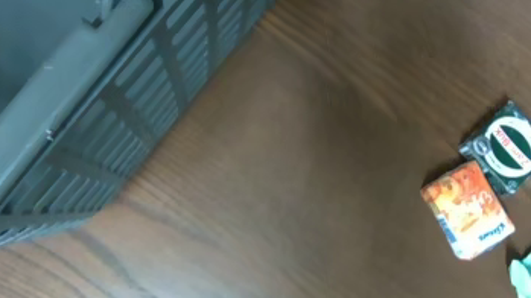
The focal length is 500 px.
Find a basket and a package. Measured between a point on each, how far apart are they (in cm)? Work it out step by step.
Basket: at (5, 122), depth: about 14.7 cm
Package: at (461, 198), depth: about 43.0 cm
Offset in the image plane: about 21.5 cm
Depth offset = 43.0 - 14.7 = 28.3 cm
Total distance = sqrt(offset in the image plane^2 + depth offset^2) = sqrt(21.5^2 + 28.3^2) = 35.5 cm
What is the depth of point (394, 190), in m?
0.454
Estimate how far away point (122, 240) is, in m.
0.414
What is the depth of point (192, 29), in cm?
25.6
